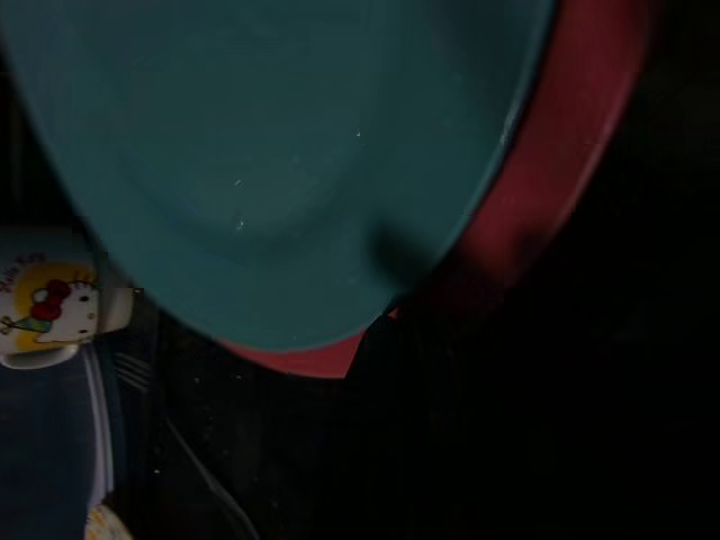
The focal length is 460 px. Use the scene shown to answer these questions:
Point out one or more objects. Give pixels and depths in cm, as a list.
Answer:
- red-pink plate [564, 158]: 7.0 cm
- teal plate [282, 146]: 11.9 cm

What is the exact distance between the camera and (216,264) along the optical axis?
142 mm

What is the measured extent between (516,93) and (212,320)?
0.110m

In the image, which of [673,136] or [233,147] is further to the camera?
[233,147]

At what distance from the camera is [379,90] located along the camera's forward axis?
3.73 inches

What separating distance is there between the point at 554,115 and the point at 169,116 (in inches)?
4.79

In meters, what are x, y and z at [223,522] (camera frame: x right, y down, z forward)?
(-0.073, 0.134, 0.237)

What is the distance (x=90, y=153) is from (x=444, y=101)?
0.474 ft

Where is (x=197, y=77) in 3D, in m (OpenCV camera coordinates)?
(-0.048, -0.055, 0.131)

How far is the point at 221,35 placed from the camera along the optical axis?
11.8 cm

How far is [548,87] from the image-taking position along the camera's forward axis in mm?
69

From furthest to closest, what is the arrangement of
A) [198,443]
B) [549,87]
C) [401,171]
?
1. [198,443]
2. [401,171]
3. [549,87]

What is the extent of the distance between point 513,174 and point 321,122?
52mm

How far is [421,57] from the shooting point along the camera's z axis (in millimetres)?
85

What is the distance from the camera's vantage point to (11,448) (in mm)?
315

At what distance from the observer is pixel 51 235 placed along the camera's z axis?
11.46 inches

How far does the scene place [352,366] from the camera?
7.7 cm

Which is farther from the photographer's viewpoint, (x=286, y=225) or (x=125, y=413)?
(x=125, y=413)
